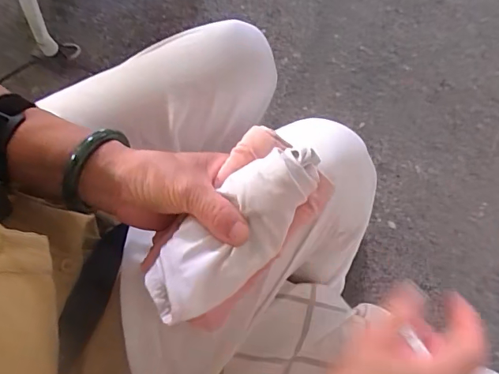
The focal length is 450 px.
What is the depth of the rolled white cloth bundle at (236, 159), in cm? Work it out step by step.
Opposite edges: (323, 173), (189, 323)
True size ~ 14.1 cm
Size in pixels = sqrt((323 - 189)**2 + (323 - 173)**2) = 201 px
Distance = focal length * true size / size in pixels = 450 * 14.1 / 201 = 31.6 cm
